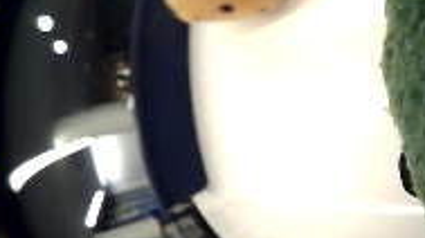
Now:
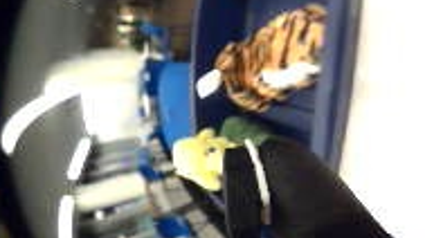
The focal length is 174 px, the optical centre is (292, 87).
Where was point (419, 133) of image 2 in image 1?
[221, 90]
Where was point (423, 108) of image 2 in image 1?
[218, 68]
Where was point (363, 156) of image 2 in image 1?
[206, 124]
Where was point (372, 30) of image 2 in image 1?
[193, 26]
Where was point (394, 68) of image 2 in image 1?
[202, 46]
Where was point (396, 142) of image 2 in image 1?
[215, 104]
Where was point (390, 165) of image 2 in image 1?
[218, 127]
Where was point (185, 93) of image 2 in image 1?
hidden
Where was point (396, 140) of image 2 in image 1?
[214, 102]
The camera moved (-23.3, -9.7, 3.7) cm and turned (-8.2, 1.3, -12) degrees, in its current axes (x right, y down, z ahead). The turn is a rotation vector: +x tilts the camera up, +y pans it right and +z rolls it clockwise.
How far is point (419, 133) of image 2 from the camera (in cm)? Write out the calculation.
In image 1: (221, 90)
Lens distortion: too large to triangulate
Estimated depth ≈ 16.7 cm
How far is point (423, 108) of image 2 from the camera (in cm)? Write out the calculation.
In image 1: (218, 68)
Lens distortion: too large to triangulate
Estimated depth ≈ 16.3 cm
